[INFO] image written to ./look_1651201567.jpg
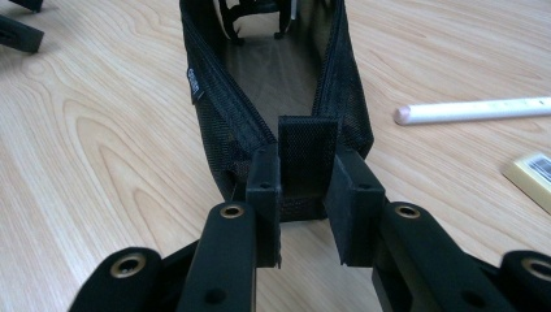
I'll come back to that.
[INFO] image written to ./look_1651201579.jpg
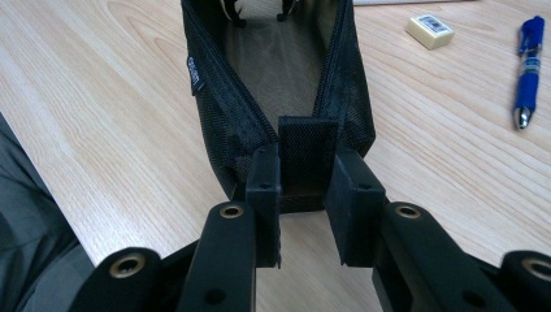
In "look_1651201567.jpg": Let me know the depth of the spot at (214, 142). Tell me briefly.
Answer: Approximately 0.109 m.
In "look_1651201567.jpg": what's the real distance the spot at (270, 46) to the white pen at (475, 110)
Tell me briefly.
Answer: Approximately 0.164 m.
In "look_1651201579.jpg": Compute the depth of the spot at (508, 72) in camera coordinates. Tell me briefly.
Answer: That's 0.223 m.
